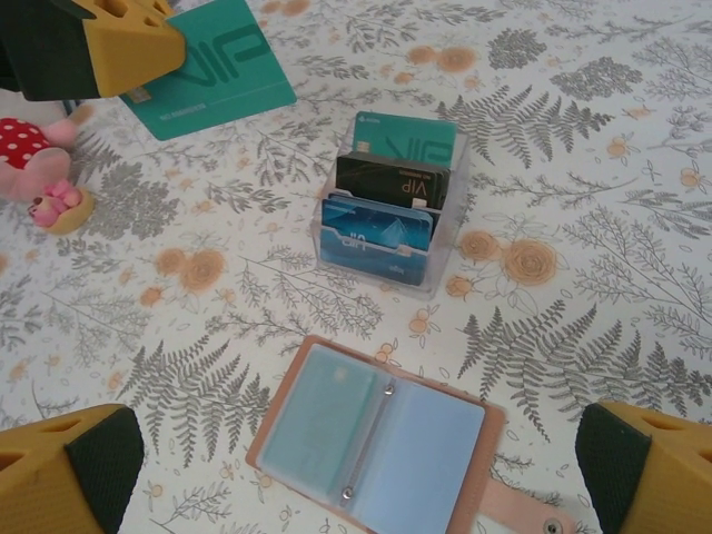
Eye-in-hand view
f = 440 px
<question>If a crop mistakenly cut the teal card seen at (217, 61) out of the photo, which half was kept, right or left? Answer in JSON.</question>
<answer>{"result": "right"}</answer>
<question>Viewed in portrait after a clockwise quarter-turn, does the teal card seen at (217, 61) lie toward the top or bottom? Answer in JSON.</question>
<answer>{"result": "top"}</answer>
